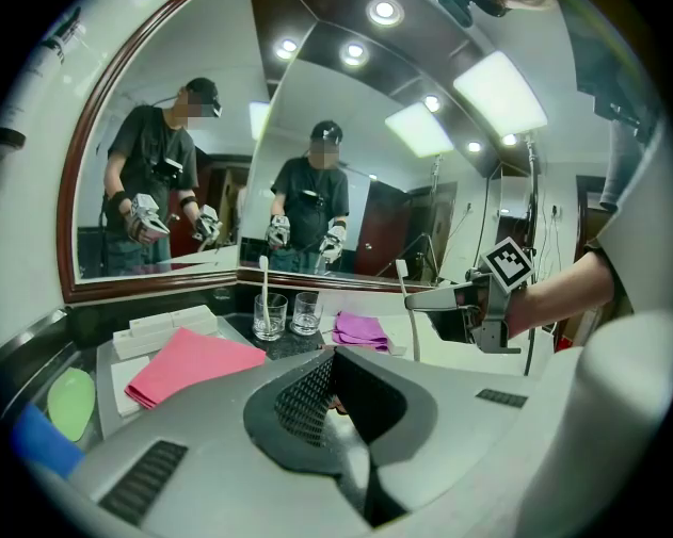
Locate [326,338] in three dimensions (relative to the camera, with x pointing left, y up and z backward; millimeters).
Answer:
(25, -184, -406)

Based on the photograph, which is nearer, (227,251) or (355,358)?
(355,358)

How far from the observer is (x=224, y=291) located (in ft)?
1.176

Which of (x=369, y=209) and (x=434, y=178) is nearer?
(x=434, y=178)

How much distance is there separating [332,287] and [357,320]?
138mm

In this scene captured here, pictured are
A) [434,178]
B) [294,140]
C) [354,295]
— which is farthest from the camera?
[294,140]

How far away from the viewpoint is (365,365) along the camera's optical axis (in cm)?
7.9

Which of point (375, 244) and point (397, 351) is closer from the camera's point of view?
point (397, 351)

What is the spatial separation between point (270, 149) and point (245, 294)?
177.3cm

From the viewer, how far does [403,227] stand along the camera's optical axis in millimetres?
2148

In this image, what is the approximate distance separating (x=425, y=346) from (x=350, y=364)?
1.549 ft

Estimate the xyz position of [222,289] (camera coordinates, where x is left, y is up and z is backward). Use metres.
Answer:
(0.285, -0.052, -0.352)

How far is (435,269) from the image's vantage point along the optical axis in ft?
2.906

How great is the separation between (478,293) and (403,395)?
8.24 inches

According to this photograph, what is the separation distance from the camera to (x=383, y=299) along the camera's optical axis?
577 millimetres

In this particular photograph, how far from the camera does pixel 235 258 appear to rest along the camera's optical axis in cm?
37.0

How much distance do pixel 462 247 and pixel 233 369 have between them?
1.845m

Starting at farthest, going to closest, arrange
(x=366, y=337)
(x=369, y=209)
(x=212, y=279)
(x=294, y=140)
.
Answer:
(x=369, y=209) → (x=294, y=140) → (x=366, y=337) → (x=212, y=279)

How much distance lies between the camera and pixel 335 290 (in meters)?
0.494

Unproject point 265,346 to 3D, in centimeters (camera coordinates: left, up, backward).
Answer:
(15.7, -17.3, -31.9)

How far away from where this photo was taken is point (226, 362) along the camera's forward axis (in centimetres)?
18.4

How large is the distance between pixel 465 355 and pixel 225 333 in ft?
2.158

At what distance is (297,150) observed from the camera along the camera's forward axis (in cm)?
152.7
